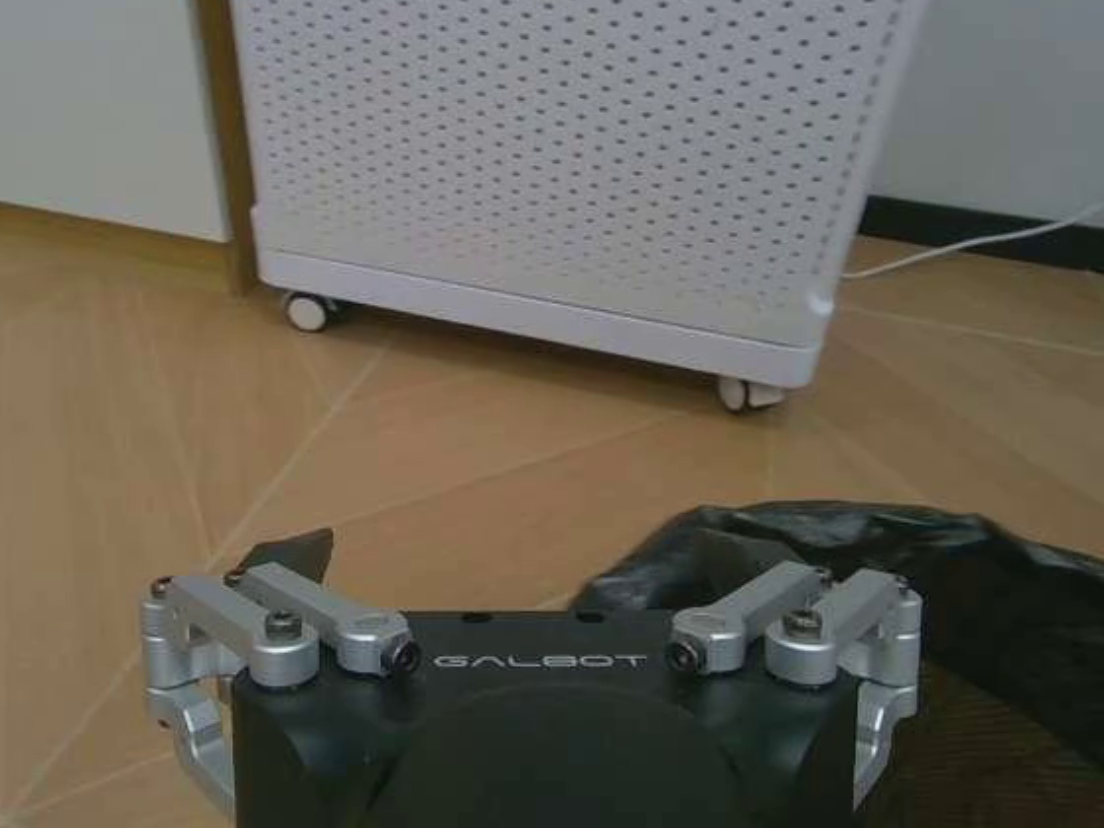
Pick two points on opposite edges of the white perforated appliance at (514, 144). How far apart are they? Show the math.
Physical size ≈ 54.1 cm
Edges: (251, 144), (878, 144)
Size in the image = 878 − 251 = 627 px
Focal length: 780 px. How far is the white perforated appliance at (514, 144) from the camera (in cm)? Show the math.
Distance = focal length × physical size / size in the image = 780 × 54.1 / 627 = 67.3 cm
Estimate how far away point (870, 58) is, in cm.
53.6
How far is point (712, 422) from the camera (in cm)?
74.3
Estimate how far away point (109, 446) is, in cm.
69.3
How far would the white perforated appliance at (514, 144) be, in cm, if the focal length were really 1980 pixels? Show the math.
Distance = focal length × physical size / size in the image = 1980 × 54.1 / 627 = 170.8 cm
